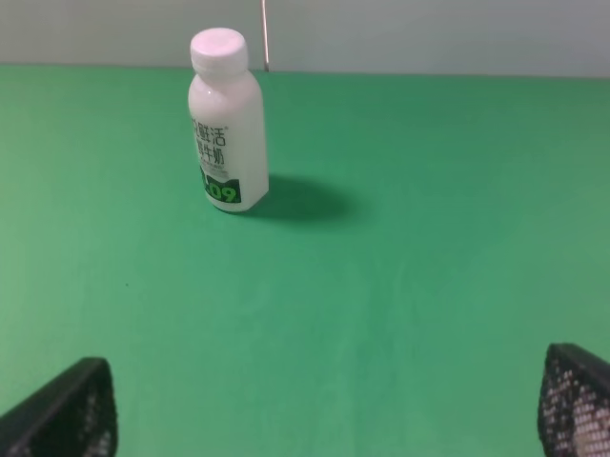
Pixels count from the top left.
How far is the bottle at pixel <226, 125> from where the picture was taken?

approximately 435 mm

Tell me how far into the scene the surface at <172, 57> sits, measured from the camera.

approximately 658 mm

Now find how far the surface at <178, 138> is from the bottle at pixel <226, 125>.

approximately 160 mm

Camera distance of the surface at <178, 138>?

approximately 580 mm

